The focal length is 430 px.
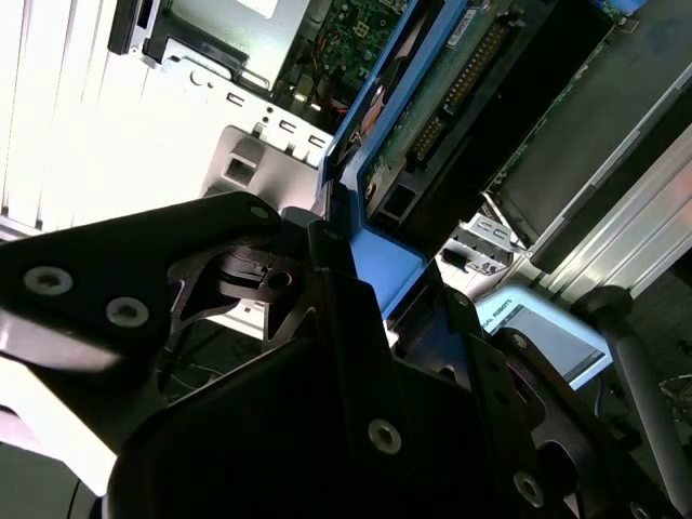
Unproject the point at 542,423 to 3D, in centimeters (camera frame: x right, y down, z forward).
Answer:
(4.9, 4.1, 10.5)

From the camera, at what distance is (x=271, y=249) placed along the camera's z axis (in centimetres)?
10.7

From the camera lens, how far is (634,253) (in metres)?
0.539

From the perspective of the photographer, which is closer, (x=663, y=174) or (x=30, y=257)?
(x=30, y=257)

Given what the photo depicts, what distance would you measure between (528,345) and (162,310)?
99mm

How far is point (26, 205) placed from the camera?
514 mm

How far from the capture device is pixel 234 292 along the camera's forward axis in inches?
4.19

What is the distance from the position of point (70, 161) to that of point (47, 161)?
28 mm

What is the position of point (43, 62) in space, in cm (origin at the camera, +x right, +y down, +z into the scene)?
(-30.5, -19.8, 42.9)

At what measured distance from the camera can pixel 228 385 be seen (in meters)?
0.070

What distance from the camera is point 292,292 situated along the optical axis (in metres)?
0.112

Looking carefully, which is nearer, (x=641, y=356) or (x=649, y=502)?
(x=649, y=502)

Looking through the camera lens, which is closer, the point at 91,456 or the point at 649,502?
the point at 91,456

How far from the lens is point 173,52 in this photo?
26.6cm

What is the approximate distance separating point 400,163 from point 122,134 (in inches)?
17.20

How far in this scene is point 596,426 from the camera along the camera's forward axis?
3.93 inches

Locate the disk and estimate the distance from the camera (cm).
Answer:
[433, 108], 12.7 cm

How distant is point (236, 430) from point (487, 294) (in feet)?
1.783
